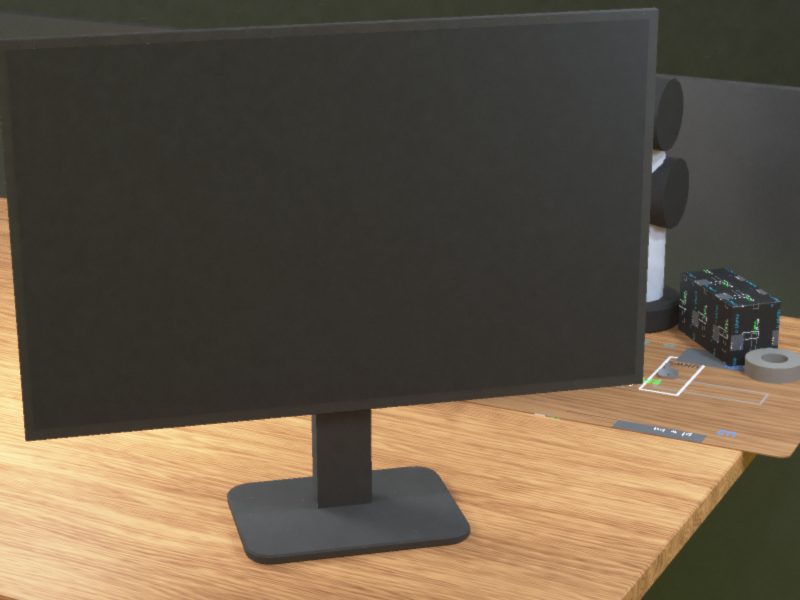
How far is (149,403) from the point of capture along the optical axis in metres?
1.742

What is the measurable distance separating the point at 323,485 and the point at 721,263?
0.917m

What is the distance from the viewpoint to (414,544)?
1764 mm

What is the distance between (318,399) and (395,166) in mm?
239

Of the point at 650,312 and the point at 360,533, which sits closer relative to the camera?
the point at 360,533

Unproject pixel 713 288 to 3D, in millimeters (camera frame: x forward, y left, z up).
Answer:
(2256, -382, 14)

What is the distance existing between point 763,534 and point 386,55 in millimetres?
1220

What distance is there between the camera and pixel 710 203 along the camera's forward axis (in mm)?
2524

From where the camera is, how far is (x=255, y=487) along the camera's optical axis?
1.877 metres

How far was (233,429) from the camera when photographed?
2045 mm

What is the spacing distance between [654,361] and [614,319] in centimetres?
42.1

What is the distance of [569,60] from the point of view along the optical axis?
1.731 metres

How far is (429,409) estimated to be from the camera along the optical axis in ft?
6.882

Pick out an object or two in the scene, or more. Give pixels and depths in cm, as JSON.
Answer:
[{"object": "monitor", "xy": [328, 238], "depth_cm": 173.1}]

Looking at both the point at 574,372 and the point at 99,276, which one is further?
the point at 574,372

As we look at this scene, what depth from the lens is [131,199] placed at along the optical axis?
5.497ft

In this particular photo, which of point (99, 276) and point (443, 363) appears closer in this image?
point (99, 276)

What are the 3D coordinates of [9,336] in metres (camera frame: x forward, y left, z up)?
(2.331, 0.492, -0.046)
